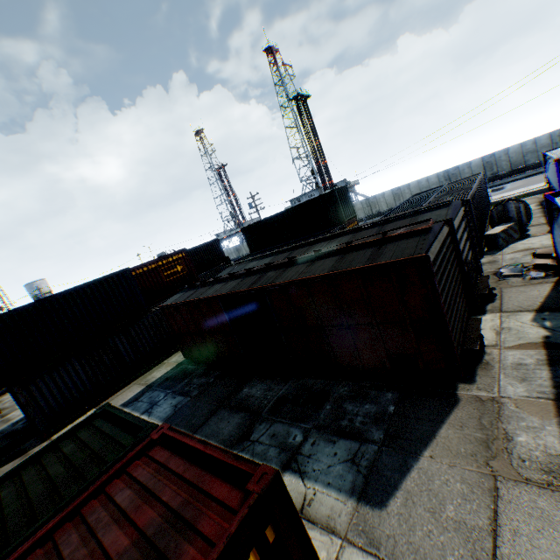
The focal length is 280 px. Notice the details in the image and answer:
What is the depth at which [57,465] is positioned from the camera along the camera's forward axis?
480cm

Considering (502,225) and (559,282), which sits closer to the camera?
(559,282)

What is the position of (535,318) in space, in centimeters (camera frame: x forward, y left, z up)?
(822, -749, -114)

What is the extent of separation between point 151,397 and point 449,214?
1412cm

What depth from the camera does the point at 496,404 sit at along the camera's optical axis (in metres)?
6.09

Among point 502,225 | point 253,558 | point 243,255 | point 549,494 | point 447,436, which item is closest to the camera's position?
point 253,558

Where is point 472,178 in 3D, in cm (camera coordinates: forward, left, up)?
(2128, -1466, 775)

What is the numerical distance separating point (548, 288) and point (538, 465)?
7.17 meters

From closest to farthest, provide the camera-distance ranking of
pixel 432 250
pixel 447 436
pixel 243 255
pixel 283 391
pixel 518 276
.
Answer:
pixel 447 436
pixel 432 250
pixel 283 391
pixel 518 276
pixel 243 255

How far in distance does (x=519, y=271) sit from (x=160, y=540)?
13.5 m

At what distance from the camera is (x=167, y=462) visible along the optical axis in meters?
3.83

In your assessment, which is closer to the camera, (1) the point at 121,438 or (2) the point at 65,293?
(1) the point at 121,438

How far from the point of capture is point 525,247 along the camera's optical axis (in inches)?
518

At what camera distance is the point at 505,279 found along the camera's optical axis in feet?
36.1

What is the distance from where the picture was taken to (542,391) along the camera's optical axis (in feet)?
19.6

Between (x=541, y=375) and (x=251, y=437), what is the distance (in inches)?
287

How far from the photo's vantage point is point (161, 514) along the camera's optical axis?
308cm

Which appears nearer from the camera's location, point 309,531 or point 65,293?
point 309,531

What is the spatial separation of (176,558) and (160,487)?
103cm

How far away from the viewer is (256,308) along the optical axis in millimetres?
15023

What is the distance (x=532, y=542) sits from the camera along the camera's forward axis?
12.8 feet

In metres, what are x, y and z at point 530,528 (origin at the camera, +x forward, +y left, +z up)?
(4.05, -3.62, -3.59)

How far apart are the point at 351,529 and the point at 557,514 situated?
3.06 meters
